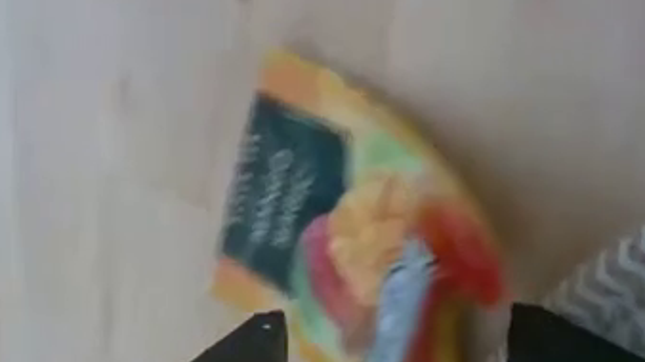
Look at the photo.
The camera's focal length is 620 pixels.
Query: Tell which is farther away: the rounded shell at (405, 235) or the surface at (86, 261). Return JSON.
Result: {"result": null}
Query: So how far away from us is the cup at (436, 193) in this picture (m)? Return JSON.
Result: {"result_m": null}
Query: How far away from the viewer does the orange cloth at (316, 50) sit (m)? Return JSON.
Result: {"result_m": null}
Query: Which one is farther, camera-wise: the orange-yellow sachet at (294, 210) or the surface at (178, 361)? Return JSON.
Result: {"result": "surface at (178, 361)"}
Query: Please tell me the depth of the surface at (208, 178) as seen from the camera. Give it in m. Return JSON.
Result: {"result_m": 0.161}
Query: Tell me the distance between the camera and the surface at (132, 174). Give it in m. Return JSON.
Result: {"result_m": 0.179}
